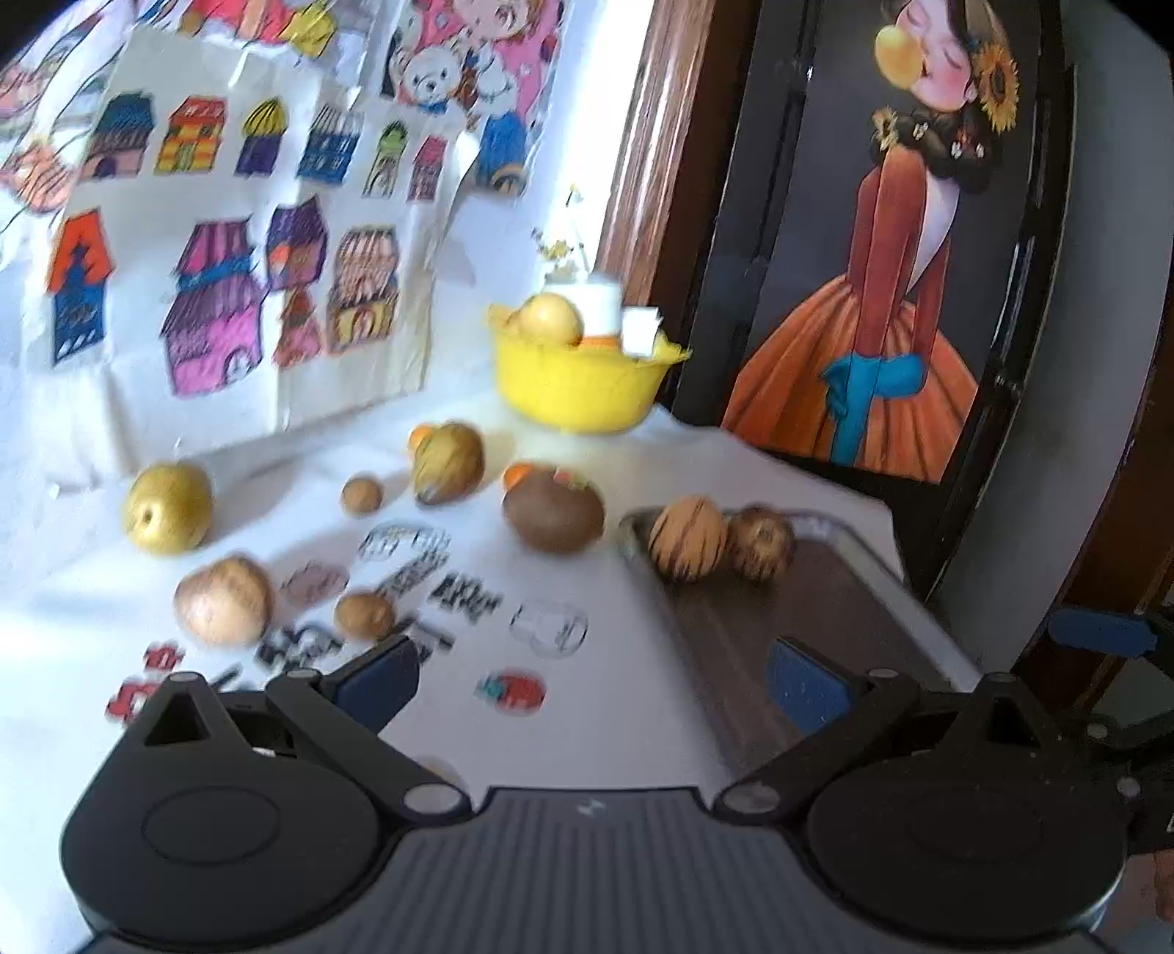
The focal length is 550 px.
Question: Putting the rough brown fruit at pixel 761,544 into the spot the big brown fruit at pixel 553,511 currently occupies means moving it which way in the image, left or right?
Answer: Left.

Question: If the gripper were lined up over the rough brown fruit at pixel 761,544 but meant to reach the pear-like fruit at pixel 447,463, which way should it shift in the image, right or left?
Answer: Left.

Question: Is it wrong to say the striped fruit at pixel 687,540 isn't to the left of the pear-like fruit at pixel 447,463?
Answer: No.

